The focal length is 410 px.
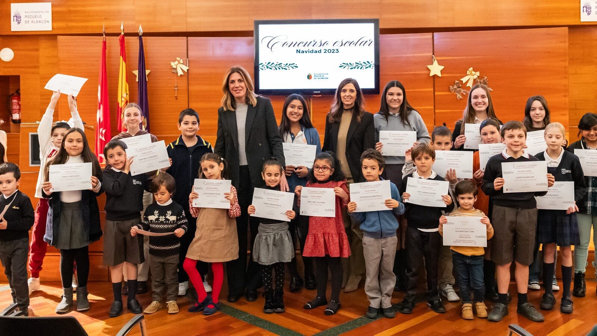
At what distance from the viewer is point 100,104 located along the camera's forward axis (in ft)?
18.5

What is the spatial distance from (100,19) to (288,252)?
490 cm

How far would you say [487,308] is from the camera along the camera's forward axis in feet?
10.2

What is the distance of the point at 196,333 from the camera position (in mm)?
2715

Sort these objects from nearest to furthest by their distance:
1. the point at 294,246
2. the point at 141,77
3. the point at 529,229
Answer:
the point at 529,229, the point at 294,246, the point at 141,77

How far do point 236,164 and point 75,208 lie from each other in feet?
4.10

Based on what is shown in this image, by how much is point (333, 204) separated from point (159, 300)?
5.06ft

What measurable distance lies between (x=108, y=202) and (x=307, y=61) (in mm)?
3564

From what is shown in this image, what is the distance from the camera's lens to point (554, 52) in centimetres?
569

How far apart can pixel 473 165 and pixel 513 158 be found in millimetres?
494

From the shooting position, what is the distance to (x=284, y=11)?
5914 millimetres

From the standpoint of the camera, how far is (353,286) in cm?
354

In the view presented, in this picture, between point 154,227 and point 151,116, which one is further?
point 151,116

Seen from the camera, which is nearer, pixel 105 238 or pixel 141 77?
pixel 105 238

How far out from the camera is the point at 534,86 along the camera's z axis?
225 inches

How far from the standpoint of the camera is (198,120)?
3426mm

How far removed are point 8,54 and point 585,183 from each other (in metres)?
7.50

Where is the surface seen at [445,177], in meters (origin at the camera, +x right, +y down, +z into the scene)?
(1.16, 0.07, 3.25)

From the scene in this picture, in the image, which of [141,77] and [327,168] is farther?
[141,77]

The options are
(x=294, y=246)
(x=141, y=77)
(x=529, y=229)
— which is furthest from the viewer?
(x=141, y=77)

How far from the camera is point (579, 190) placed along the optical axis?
301 centimetres

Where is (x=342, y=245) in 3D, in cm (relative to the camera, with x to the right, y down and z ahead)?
(33, 58, 308)

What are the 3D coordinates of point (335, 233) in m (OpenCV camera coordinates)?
(0.28, 0.49, 3.07)
